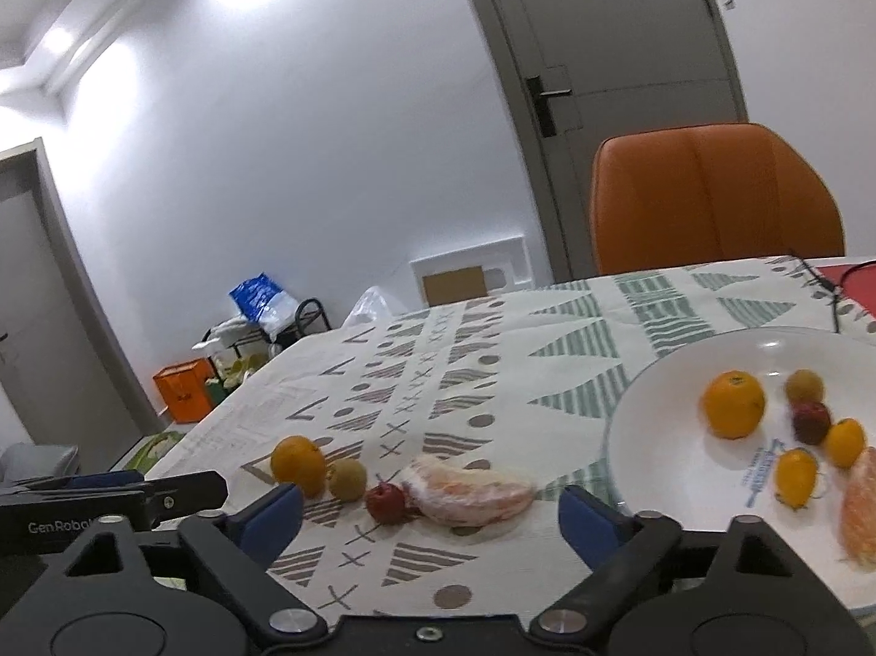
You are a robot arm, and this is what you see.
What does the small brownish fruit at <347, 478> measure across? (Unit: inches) 1.0 in.
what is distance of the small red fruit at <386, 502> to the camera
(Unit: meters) 0.250 m.
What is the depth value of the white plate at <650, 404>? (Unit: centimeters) 22.8 cm.
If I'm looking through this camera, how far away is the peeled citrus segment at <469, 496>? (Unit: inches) 9.0 in.
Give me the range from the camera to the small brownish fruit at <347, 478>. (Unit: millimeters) 278 mm.
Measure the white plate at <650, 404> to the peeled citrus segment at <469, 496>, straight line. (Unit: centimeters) 11.0 cm.
